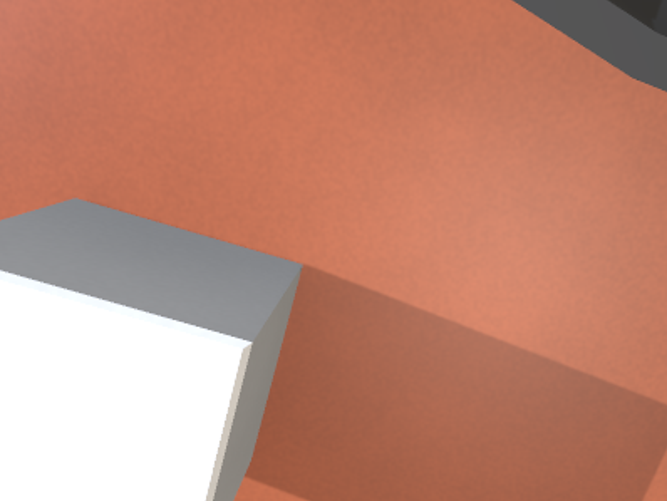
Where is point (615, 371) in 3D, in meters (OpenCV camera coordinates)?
(0.039, 0.017, 0.089)

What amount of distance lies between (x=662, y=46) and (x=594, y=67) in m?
0.04

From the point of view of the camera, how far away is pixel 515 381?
0.09 metres

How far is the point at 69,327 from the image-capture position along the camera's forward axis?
0.203 feet

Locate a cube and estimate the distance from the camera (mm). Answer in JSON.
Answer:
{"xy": [86, 392], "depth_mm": 63}

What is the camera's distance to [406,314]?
9.0 centimetres

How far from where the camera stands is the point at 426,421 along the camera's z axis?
9.4 cm

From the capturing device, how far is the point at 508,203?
0.09m

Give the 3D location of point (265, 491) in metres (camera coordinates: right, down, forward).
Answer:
(-0.010, 0.036, 0.099)

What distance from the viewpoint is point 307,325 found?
9.2 centimetres

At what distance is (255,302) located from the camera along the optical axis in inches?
2.81

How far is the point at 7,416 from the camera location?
0.212 ft
